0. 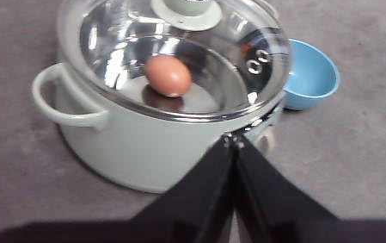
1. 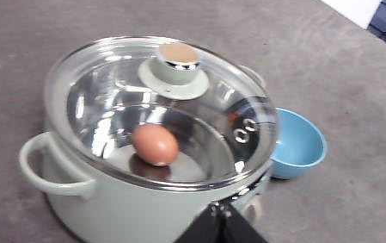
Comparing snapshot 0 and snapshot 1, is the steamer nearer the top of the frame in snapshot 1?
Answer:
no
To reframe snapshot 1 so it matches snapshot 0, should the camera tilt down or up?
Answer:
down
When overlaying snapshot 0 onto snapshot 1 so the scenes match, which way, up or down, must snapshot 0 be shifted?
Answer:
down
